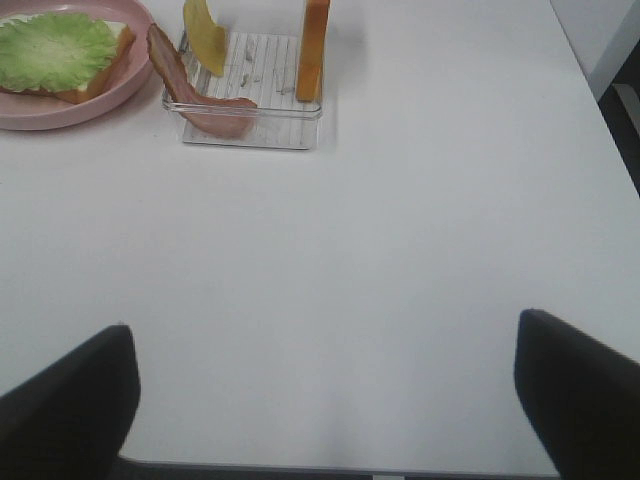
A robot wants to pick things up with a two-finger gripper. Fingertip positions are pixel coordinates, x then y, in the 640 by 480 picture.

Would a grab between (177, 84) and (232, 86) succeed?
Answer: No

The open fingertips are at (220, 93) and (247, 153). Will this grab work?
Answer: Yes

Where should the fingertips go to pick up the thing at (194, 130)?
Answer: [[204, 139], [225, 76]]

